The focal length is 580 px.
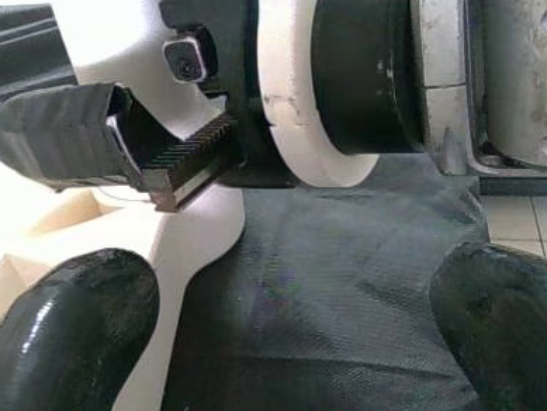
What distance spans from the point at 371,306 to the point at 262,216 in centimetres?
7.0

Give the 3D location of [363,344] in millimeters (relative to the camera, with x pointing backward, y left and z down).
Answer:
(-190, -30, 46)

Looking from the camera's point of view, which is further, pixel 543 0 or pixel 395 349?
pixel 395 349

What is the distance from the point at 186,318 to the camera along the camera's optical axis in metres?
0.212

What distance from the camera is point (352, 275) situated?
21.5 centimetres

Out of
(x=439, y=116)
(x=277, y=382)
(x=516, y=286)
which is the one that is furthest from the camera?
(x=277, y=382)

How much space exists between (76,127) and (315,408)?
11.0 cm

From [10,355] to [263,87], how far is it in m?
0.077

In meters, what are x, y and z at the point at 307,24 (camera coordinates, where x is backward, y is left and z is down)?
(-0.120, -0.007, -0.036)

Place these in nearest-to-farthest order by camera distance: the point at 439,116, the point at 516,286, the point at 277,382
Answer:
1. the point at 516,286
2. the point at 439,116
3. the point at 277,382

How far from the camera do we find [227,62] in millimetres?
130

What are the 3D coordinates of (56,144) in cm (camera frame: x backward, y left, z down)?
(-12.6, 4.7, -1.3)

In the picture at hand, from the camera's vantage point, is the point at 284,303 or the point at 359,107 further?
the point at 284,303

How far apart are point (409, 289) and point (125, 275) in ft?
0.451

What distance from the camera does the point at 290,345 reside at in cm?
19.5

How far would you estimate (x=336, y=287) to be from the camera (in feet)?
0.694

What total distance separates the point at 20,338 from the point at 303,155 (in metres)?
0.075

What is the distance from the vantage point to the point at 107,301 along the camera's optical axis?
0.080 metres

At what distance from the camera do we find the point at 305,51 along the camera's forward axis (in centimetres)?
12.0

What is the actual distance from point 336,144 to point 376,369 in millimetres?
86

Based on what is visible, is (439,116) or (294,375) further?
(294,375)

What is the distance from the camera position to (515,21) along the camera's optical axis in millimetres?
93

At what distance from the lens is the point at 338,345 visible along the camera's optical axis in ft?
0.628
